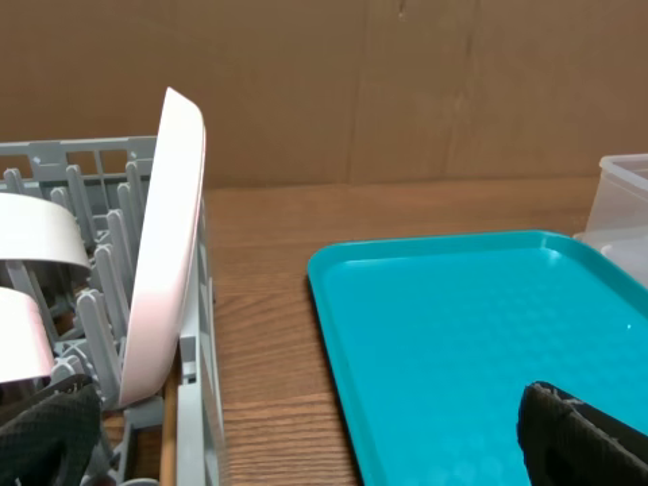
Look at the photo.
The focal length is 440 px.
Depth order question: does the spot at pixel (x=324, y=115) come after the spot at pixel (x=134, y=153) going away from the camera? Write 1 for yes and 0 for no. 1
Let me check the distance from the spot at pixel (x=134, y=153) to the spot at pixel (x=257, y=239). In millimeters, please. 159 millimetres
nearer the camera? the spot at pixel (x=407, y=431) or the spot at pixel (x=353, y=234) the spot at pixel (x=407, y=431)
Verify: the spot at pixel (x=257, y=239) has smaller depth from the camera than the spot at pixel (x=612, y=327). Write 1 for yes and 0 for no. 0
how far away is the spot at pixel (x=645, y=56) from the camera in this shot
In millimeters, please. 617 millimetres
